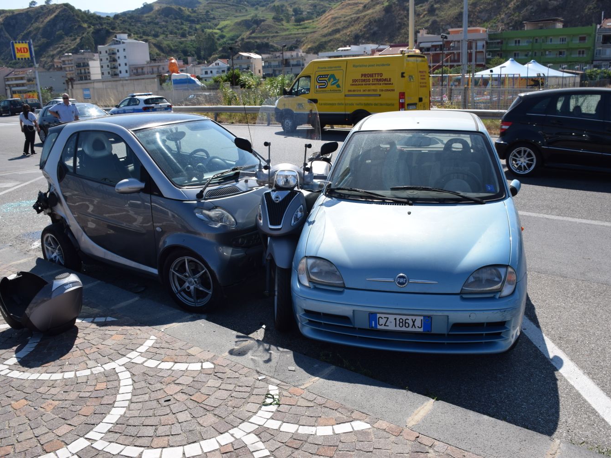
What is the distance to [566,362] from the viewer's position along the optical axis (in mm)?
3916

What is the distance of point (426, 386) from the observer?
369cm

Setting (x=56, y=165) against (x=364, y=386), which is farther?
(x=56, y=165)

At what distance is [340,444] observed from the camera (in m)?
2.81

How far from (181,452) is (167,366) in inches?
37.7

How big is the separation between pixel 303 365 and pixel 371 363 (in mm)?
603

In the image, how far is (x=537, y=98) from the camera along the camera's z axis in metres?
10.4

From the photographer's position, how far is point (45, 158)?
6.35 metres

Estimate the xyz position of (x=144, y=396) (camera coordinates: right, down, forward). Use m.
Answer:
(-0.98, 1.02, 3.36)

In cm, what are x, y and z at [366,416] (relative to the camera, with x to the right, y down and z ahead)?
(34, 105, 305)

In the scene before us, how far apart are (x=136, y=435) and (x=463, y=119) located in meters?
4.07

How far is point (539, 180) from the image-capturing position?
10245 mm

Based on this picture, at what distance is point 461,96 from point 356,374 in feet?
71.0

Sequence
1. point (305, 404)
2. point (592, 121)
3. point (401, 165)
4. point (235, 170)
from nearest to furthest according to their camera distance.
point (305, 404), point (401, 165), point (235, 170), point (592, 121)

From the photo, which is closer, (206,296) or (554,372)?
(554,372)

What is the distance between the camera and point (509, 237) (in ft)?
12.8

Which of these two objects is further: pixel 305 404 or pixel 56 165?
pixel 56 165

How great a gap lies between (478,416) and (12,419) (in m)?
2.66

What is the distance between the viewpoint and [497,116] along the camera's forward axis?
16507mm

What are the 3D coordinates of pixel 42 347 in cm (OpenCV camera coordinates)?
(-195, 88, 412)

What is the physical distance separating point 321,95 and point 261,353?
16467 mm

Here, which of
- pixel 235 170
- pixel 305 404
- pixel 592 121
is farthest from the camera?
pixel 592 121

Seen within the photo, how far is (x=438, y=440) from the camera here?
9.22 feet
